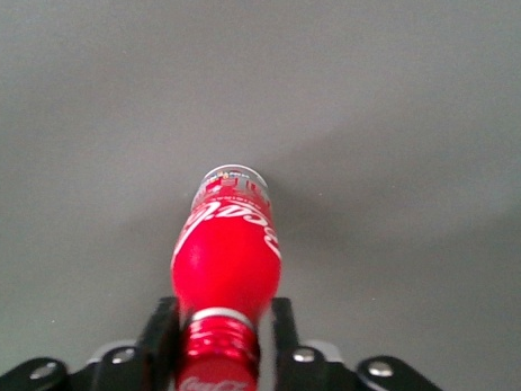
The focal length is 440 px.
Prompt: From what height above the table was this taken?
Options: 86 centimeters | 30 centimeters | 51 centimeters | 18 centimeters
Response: 30 centimeters

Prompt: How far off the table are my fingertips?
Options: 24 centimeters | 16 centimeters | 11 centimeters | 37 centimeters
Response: 16 centimeters

